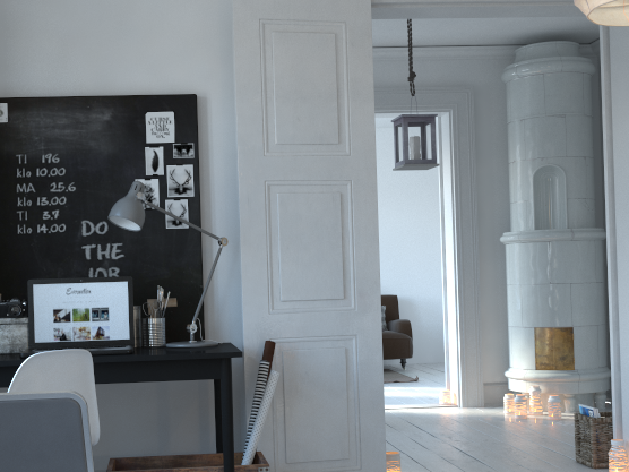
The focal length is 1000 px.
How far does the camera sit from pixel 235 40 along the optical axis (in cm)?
457

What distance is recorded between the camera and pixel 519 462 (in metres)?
5.53

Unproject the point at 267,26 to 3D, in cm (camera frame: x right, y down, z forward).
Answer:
(-22, -95, 462)

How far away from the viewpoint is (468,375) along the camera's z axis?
7.91 meters

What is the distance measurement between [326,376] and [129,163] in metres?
1.33

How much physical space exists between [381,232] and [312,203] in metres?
7.40

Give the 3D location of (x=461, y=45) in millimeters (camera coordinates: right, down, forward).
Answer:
(1129, -1472, 7990)

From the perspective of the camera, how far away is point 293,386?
4.56 metres

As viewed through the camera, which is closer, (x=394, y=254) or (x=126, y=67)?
(x=126, y=67)

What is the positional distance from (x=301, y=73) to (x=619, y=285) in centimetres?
196

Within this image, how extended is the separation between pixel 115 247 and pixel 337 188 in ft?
3.48

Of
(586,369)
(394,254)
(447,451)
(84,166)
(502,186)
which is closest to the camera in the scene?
(84,166)

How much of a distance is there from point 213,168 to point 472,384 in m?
3.92

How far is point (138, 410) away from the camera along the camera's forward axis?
459cm

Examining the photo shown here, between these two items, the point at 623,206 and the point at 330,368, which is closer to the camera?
the point at 330,368

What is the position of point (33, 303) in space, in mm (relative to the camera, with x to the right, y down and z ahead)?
(-1190, 286, 4164)

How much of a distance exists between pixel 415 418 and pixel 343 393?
9.30 feet

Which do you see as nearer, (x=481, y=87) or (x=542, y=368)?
(x=542, y=368)

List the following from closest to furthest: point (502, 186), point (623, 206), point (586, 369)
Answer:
1. point (623, 206)
2. point (586, 369)
3. point (502, 186)

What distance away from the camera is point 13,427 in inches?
86.9

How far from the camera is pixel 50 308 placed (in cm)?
418

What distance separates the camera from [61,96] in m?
4.55

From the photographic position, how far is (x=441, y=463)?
554 centimetres
